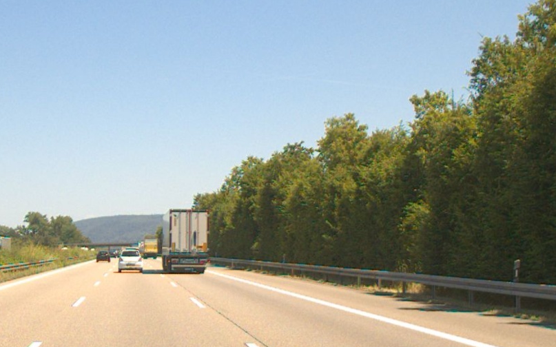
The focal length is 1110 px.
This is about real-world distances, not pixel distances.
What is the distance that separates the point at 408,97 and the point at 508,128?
1816 cm

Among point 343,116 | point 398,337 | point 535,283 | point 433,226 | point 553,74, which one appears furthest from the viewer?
point 343,116

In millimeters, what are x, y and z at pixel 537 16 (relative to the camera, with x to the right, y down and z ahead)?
(8108, -4673, 36526)

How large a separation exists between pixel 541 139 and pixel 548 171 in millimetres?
2132

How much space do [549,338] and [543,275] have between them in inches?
488

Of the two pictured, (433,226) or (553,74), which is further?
(433,226)

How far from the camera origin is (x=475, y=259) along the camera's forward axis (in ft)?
118

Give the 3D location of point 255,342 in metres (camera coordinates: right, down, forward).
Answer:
(-0.36, 2.68, 18.48)

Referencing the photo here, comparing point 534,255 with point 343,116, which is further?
point 343,116

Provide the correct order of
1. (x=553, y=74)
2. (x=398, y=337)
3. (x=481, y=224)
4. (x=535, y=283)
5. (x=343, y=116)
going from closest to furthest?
(x=398, y=337), (x=535, y=283), (x=553, y=74), (x=481, y=224), (x=343, y=116)

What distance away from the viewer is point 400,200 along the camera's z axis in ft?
167

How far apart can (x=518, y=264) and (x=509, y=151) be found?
3247 millimetres

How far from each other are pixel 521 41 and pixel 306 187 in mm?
40031

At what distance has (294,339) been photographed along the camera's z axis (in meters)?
19.4

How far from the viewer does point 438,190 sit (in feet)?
138

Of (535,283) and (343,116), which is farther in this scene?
(343,116)

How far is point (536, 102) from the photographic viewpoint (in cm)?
3218

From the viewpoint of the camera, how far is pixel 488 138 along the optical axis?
120 ft

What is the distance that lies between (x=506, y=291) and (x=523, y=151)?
4.52 m

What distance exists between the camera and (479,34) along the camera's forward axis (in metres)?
41.6

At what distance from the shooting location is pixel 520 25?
36816 millimetres

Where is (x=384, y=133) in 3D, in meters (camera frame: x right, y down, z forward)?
(5.78, -2.07, 62.72)

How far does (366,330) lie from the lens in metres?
21.3
